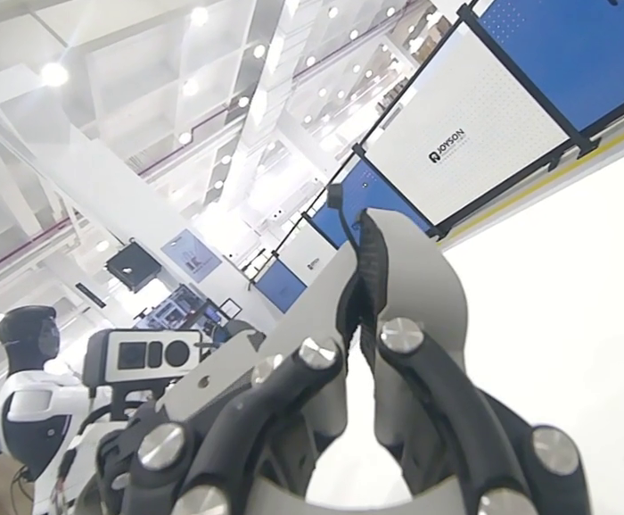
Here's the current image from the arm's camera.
<question>What's the distance to the point at (241, 112) from the camera position? (in centimeters) Roughly is fine. Spell it out.</question>
<answer>Nine hundred one centimetres.</answer>
<question>Which object lies further away from the lens, the point at (563, 169) or the point at (348, 31)?</question>
<answer>The point at (348, 31).</answer>
<question>Report the depth value at the point at (72, 180). (in centimeters) Roughly is fine. Spell it out.</question>
<answer>Five hundred forty-five centimetres.</answer>
<question>What depth does the camera see the point at (22, 237) at? (in centimeters) Roughly is fine. Spell it out.</question>
<answer>Eight hundred twenty-six centimetres.</answer>
<question>Camera-to-point at (546, 249) range? (in centimeters) Roughly is fine. Spell it out.</question>
<answer>Forty centimetres.</answer>
<question>Range to the point at (44, 203)? (in centimeters) Roughly is fine. Spell it out.</question>
<answer>Seven hundred ninety-five centimetres.</answer>
